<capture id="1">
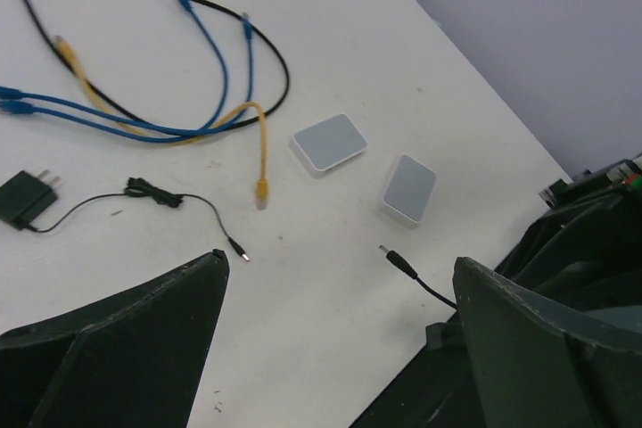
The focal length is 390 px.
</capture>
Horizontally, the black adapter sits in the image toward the left.
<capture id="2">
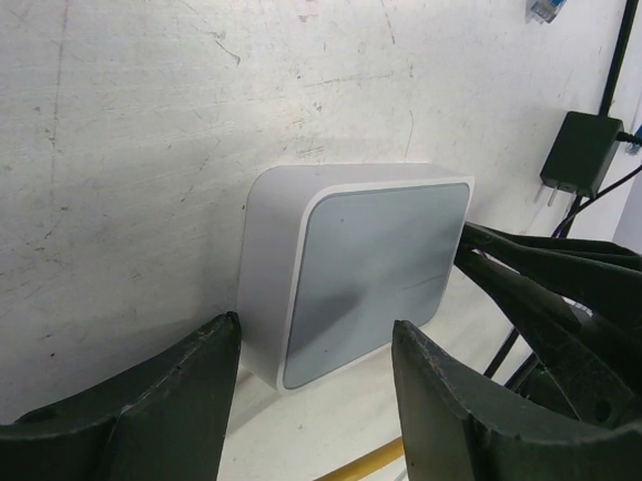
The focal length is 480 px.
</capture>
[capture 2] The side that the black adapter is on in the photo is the right.
